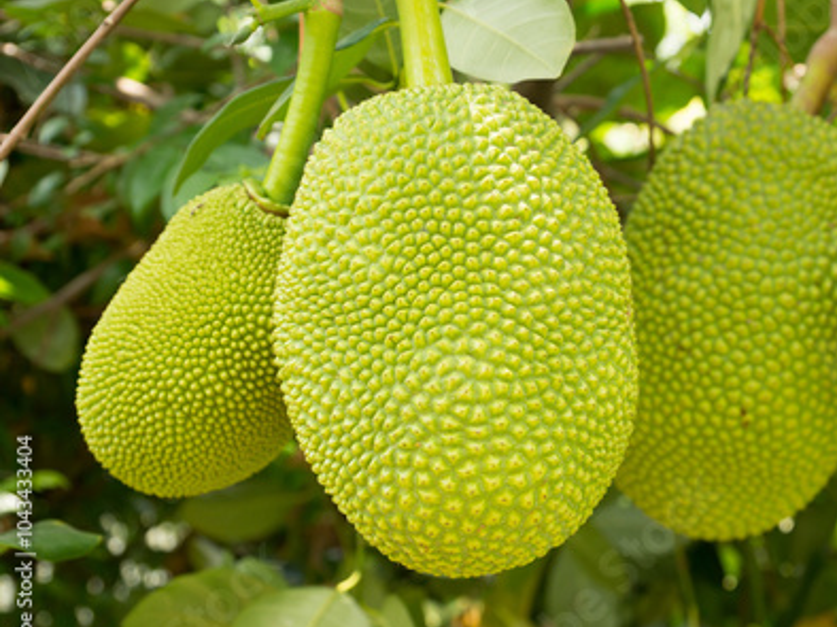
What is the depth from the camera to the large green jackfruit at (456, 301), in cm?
55.0
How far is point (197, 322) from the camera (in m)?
0.647
